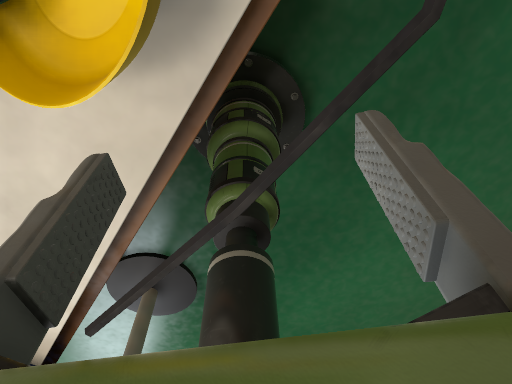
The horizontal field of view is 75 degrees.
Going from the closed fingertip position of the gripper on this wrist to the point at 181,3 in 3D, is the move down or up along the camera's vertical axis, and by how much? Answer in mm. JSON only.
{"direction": "up", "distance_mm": 154}

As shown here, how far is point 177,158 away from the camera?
0.444 metres

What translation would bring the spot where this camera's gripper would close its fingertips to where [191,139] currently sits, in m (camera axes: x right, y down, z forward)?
(-0.073, -0.052, 0.284)

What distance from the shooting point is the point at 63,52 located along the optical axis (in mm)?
276

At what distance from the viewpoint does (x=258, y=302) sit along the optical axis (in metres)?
0.457

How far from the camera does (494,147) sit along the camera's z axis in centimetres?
127.8

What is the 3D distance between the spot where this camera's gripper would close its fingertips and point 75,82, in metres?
0.195

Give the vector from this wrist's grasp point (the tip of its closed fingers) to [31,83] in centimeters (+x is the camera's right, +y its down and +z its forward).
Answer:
(-17.1, -7.2, 12.3)

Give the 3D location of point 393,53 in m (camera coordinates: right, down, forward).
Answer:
(0.128, -0.129, 0.310)

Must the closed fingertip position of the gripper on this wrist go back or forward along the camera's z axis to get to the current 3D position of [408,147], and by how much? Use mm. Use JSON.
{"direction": "back", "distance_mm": 40}

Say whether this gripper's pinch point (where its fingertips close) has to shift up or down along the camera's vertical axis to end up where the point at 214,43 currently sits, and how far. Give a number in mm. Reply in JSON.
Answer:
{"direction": "up", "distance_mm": 127}

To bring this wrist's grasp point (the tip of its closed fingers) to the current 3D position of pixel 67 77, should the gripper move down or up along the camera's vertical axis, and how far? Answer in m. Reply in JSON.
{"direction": "up", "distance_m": 0.078}

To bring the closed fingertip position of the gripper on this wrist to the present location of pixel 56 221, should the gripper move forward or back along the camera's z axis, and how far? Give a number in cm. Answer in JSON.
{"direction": "back", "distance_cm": 4.1}

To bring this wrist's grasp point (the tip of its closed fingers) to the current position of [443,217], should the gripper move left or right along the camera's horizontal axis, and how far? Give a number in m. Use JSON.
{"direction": "right", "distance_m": 0.054}

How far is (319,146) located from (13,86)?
109.0 centimetres

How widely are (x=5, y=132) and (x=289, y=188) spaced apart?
108.1 centimetres

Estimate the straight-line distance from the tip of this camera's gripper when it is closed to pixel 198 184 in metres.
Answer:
1.219

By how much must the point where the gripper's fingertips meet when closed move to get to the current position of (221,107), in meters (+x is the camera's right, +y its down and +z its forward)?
(-0.095, -0.240, 0.861)

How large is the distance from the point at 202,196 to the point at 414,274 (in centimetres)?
113.0

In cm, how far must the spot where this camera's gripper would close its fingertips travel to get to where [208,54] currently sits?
21.9
